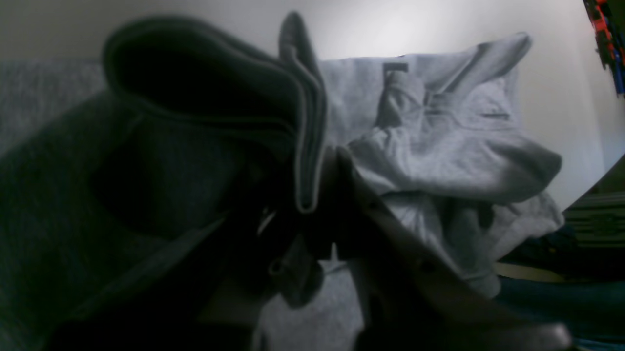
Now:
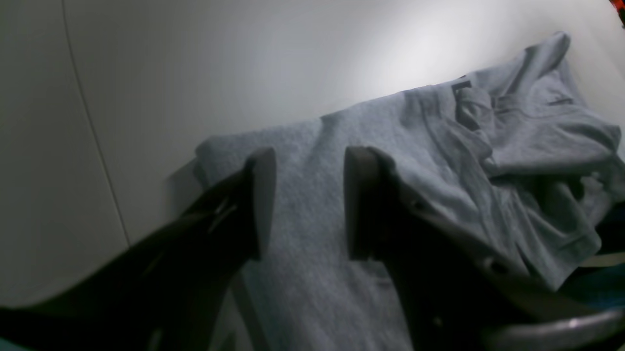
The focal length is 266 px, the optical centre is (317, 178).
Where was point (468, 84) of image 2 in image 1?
[405, 67]
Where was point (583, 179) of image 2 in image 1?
[495, 206]
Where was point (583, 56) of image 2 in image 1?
[531, 71]
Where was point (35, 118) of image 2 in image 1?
out of view
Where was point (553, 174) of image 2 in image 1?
[466, 199]
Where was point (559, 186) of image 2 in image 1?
[468, 213]
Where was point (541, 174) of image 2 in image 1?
[454, 196]
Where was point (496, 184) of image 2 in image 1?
[404, 200]
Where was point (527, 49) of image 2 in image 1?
[480, 46]
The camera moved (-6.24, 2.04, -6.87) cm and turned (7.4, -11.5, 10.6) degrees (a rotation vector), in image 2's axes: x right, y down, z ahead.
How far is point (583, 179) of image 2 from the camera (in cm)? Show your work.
Match in image 1: (495, 206)
Lens distortion: small
Without the rotation = (495, 206) rotated by (-7.4, 11.5, -10.6) degrees = (596, 204)
Shift in y = 204 - 179 = 25 px
Pixels from centre = 204 - 178 = 26 px
Depth = (focal length × move down - pixels from centre × move ahead) / shift = (266 × 2.04 - 26 × (-6.87)) / 25 = (542.64 - (-178.62)) / 25 = 721.26 / 25 = 28.9 cm
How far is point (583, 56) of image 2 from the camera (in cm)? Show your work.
Match in image 1: (531, 71)
Lens distortion: too large to triangulate
Depth ≈ 38.3 cm
